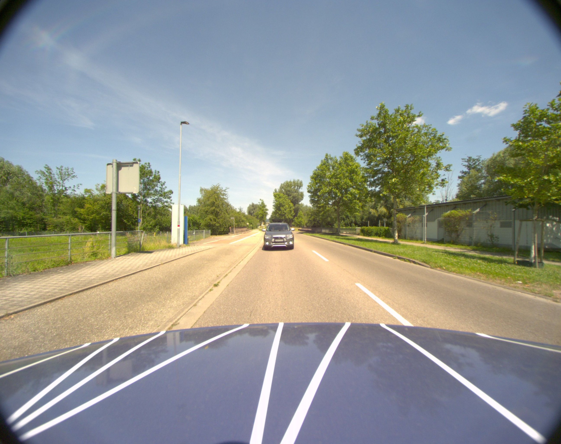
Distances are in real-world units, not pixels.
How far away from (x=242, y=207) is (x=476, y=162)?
64.7m

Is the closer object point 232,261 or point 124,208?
point 232,261

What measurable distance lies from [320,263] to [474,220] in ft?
58.8

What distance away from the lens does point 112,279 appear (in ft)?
18.2

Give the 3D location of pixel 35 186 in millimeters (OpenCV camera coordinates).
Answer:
(-45473, -6894, 36387)

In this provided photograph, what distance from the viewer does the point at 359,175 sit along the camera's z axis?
27919 mm

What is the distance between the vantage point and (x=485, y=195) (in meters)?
31.9

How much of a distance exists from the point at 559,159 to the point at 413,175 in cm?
1064

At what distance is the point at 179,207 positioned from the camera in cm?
1508

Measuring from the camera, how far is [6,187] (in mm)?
40072

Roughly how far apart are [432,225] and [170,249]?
1062 inches

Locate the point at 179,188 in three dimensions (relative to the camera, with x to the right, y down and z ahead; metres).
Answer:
(-6.63, -2.29, 12.76)

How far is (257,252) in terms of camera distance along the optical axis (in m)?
11.9

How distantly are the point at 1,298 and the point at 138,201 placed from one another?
39.9 metres

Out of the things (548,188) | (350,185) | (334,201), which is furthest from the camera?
(334,201)

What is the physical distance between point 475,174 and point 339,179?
90.1 feet

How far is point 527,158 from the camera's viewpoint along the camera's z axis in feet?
26.6

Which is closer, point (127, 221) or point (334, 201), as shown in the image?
point (334, 201)

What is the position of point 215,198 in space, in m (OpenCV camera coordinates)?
(-11.22, -4.35, 33.55)

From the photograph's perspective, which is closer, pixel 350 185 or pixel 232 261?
pixel 232 261

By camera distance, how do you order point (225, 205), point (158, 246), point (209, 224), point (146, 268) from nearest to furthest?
point (146, 268)
point (158, 246)
point (209, 224)
point (225, 205)

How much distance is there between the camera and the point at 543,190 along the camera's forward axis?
818 cm

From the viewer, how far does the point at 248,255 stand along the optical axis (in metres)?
10.3
